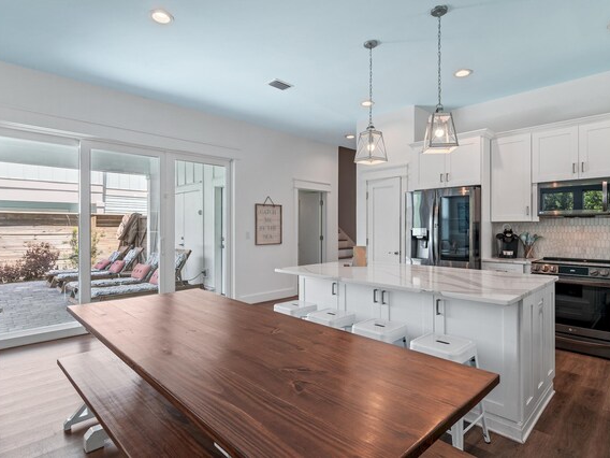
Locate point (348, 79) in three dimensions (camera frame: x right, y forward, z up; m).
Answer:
(0.50, 3.95, 1.71)

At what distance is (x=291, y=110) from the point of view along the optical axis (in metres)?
5.02

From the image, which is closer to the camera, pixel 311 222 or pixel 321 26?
pixel 321 26

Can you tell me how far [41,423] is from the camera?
7.85ft

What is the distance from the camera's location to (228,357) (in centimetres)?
126

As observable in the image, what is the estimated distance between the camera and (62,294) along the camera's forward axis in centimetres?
418

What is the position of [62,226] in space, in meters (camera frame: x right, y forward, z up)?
(-2.85, 4.18, 0.03)

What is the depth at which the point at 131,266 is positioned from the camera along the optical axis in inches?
184

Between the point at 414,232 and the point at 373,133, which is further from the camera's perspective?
the point at 414,232

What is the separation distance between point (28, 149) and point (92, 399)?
3538mm

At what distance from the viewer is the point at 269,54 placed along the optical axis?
134 inches

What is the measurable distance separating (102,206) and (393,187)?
388 cm

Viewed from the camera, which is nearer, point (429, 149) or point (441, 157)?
point (429, 149)

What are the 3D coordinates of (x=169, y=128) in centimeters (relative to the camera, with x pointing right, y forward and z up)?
(-186, 481, 138)

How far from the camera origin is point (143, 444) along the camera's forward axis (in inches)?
52.2

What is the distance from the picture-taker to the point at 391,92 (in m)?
4.34

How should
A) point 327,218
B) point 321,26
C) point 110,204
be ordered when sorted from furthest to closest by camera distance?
point 327,218 → point 110,204 → point 321,26

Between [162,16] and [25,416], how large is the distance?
3100mm

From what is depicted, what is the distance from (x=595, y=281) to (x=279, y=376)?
12.1 ft

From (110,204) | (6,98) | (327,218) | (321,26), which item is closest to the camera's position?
(321,26)

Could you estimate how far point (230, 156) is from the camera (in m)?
5.48

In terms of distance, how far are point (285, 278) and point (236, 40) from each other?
409 centimetres

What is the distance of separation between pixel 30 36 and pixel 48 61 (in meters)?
0.52
